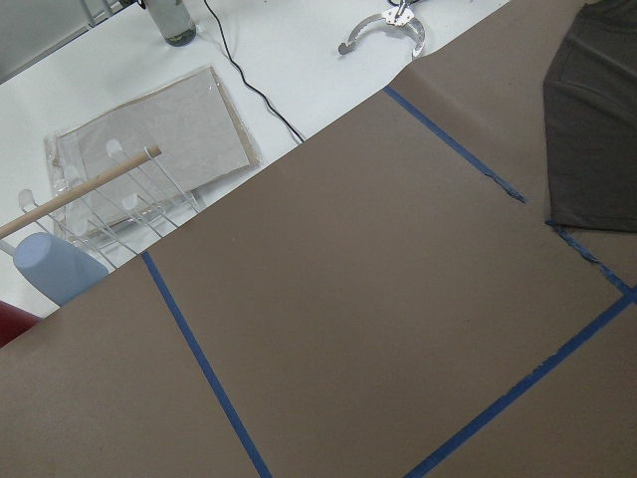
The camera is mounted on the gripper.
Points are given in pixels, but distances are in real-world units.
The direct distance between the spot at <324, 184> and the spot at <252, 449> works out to 32.2 centimetres.
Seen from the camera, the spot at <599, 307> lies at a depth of 47.0 centimetres.
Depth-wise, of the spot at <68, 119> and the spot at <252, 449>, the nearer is the spot at <252, 449>.
